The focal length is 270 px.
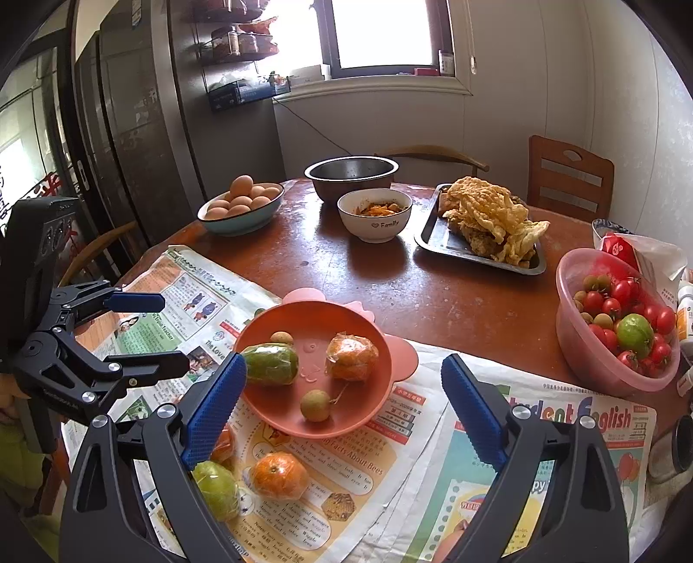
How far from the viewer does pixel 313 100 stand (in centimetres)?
101.1

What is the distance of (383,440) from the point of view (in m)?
0.19

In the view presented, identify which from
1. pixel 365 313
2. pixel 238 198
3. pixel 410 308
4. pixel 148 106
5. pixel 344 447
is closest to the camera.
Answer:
pixel 344 447

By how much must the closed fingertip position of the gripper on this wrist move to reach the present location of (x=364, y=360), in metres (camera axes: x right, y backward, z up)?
(0.016, -0.084, -0.025)

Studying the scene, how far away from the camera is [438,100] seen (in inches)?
34.16

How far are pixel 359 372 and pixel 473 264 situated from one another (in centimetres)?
24.0

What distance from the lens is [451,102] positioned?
0.85 metres

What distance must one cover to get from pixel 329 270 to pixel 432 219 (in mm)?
207

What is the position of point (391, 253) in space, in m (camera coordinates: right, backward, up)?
(0.071, -0.381, 0.047)

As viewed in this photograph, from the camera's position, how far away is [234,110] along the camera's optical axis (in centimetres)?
82.3

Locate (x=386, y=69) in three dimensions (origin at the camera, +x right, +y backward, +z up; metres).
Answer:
(0.197, -0.891, 0.978)

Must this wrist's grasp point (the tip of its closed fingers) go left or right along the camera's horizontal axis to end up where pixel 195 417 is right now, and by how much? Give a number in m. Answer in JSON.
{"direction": "left", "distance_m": 0.050}

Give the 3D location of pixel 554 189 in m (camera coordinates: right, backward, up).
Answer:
(0.845, -0.763, 0.385)

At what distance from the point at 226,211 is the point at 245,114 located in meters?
0.73

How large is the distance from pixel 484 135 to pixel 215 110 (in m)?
1.08

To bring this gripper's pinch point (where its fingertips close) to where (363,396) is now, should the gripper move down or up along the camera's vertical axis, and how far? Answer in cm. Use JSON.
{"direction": "down", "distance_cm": 5.7}

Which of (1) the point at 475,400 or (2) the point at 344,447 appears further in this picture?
(2) the point at 344,447

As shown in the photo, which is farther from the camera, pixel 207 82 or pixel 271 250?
pixel 207 82

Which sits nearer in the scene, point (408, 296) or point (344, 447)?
point (344, 447)

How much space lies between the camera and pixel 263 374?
202 millimetres

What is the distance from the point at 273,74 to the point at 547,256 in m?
1.09

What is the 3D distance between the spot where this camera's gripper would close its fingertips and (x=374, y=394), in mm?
96

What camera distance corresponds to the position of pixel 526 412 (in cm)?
6.6

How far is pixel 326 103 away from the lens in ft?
3.31

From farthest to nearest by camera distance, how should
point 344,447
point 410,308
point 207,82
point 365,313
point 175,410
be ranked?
point 207,82 → point 410,308 → point 365,313 → point 344,447 → point 175,410

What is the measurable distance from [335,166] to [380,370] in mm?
497

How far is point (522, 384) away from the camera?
19.3 centimetres
